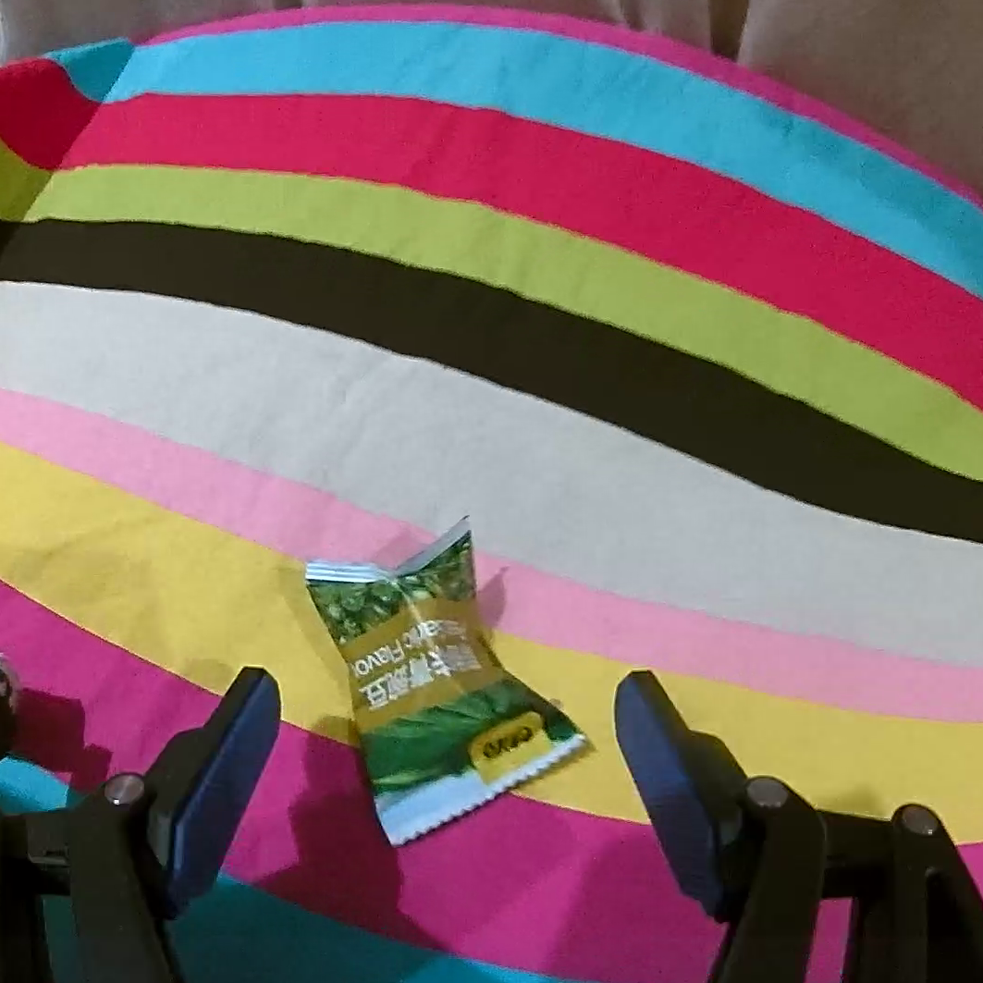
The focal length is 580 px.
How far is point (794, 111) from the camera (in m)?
0.191
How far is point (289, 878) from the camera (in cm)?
10.5
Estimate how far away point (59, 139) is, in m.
0.228
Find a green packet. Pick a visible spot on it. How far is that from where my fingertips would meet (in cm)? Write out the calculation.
Where the fingertips would meet: at (446, 699), depth ≈ 12.9 cm
Green packet: at (452, 731), depth ≈ 12.1 cm
Forward = object depth − fingertip depth = 12.1 − 12.9 = -0.8 cm
Right of the fingertips ≈ 0.1 cm
Down from the fingertips ≈ 0.5 cm
Total distance = √(forward² + right² + down²) = √((-0.8)² + 0.1² + 0.5²) = 0.9 cm
